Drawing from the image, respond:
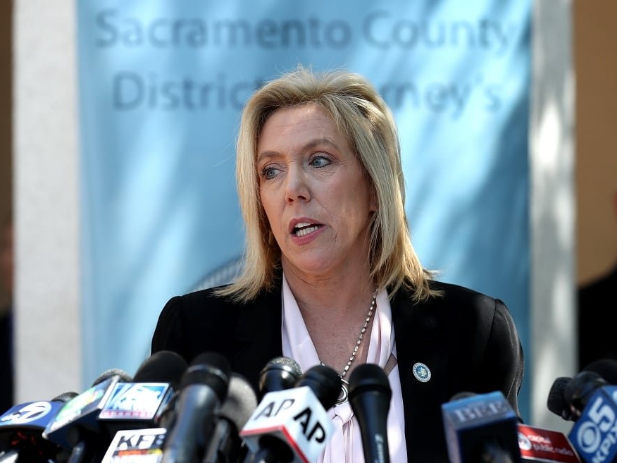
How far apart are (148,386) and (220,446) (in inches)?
19.3

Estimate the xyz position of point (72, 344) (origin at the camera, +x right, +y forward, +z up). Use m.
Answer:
(-1.05, 9.72, -0.51)

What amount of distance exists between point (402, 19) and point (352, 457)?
313cm

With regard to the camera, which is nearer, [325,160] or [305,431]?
[305,431]

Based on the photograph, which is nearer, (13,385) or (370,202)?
(370,202)

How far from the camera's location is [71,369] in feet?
31.9

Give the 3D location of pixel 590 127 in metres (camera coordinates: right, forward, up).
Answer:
(1.85, 14.29, 0.68)

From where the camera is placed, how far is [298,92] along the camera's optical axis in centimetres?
699

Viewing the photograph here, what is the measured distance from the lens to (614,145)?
1427cm

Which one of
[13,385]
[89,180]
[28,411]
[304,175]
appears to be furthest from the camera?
[13,385]

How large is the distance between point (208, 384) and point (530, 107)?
5.25 meters

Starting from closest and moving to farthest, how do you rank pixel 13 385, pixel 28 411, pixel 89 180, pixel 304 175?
pixel 28 411
pixel 304 175
pixel 89 180
pixel 13 385

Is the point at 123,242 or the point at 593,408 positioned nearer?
the point at 593,408

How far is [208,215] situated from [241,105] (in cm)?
48

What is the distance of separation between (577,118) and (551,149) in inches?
173

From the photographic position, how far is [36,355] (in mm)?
9694

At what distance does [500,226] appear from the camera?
916cm

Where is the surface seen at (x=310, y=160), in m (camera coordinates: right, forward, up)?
(0.01, 6.77, 0.22)

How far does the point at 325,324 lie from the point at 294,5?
91.7 inches

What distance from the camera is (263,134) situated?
701 cm

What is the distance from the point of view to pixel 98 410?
14.6 ft

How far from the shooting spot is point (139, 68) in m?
8.70

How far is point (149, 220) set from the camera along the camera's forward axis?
347 inches
